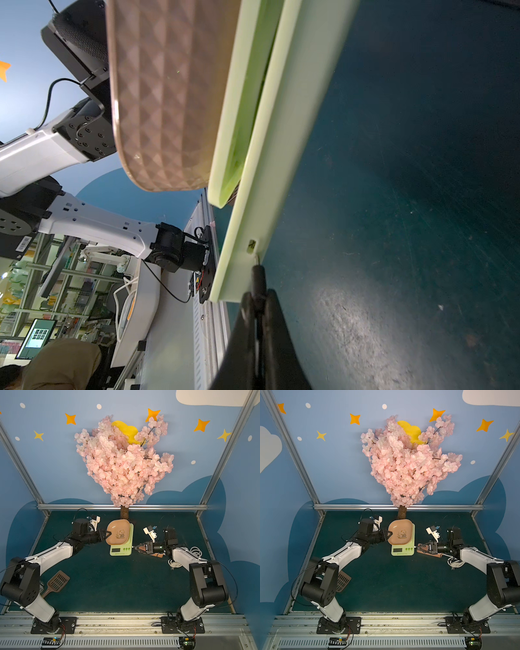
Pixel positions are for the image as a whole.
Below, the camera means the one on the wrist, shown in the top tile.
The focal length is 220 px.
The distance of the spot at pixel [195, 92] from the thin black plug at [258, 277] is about 7.2 centimetres.
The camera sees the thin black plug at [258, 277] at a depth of 9.4 centimetres.
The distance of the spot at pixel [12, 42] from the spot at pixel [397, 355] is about 92.7 centimetres.
